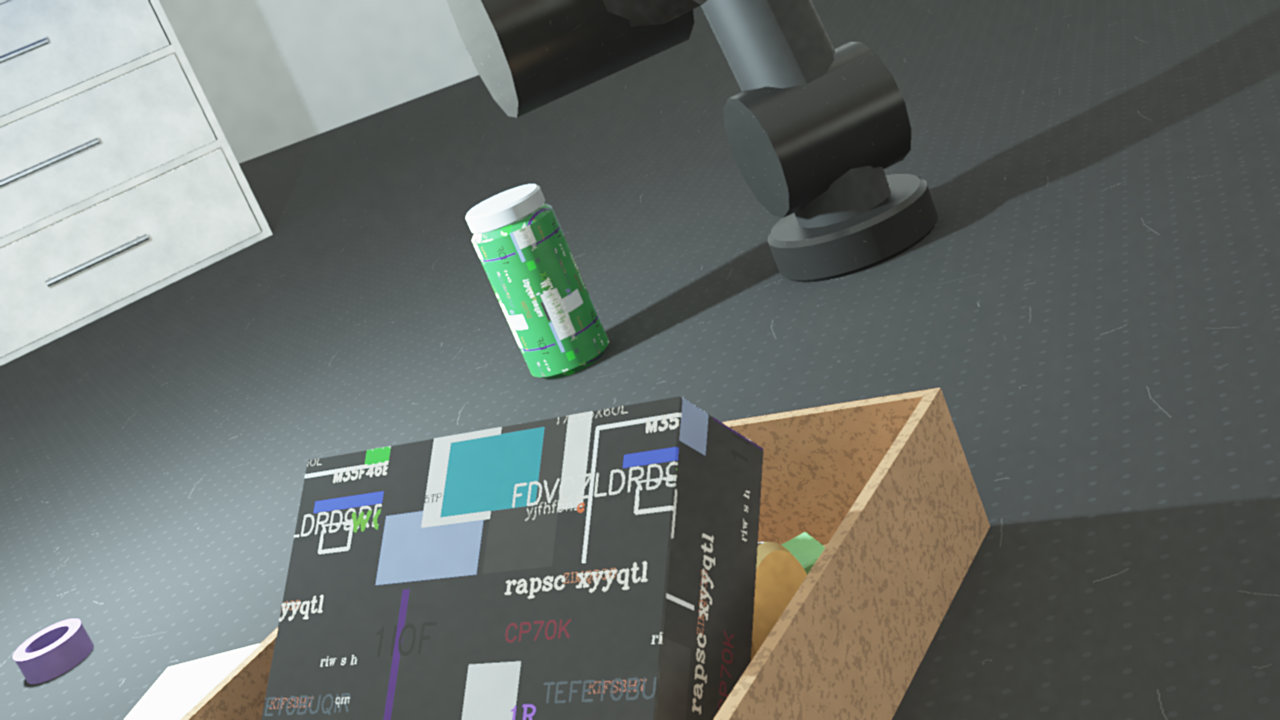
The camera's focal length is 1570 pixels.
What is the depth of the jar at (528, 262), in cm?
119.8
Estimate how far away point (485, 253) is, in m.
1.193
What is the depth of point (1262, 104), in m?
1.172
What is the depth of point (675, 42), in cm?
87.2
